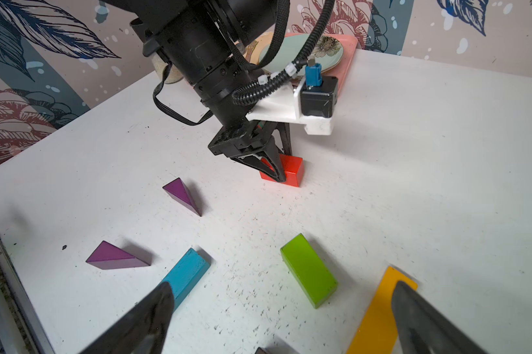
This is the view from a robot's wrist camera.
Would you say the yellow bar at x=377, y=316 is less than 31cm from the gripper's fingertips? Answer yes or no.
Yes
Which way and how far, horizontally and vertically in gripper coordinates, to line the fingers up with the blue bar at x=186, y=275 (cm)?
11.0cm to the left; 12.5cm down
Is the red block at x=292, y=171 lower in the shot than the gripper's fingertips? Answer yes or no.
No
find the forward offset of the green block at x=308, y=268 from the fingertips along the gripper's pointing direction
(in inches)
3.8in
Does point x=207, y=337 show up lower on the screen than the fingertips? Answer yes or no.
Yes
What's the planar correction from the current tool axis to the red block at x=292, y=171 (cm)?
1.1cm to the right; 4.7cm down
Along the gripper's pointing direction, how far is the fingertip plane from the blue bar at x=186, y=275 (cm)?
10.7cm
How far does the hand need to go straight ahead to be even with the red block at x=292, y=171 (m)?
0.197m
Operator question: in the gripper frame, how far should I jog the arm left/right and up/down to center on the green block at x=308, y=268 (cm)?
2.6cm to the right; 9.8cm down
